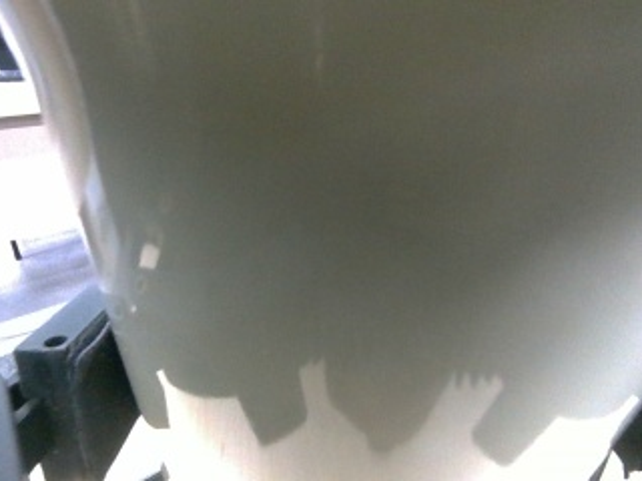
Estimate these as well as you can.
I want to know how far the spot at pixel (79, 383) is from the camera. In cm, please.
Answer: Looks like 6.4 centimetres.
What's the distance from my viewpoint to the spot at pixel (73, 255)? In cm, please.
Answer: The depth is 198.4 centimetres.
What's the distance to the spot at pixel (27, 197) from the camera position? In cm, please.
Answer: Around 132.5 centimetres.
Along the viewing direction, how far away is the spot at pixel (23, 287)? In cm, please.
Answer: 174.0 centimetres.
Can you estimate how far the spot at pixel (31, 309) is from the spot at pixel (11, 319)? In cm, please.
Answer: About 7.3 centimetres, straight-line.
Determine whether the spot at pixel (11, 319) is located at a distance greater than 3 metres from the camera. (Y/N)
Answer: N
